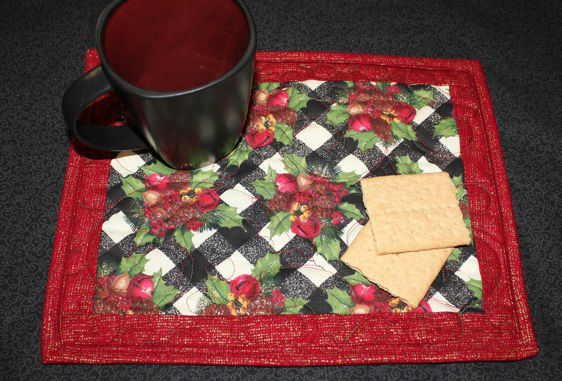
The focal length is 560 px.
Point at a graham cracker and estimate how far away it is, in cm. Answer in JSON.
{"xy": [396, 268], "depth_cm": 33.8}
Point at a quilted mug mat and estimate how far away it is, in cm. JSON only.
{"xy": [301, 327], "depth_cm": 33.5}
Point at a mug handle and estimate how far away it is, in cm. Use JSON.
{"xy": [95, 131], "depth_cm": 32.9}
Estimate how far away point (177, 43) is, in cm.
33.7
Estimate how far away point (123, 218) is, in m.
0.357
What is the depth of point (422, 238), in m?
0.341
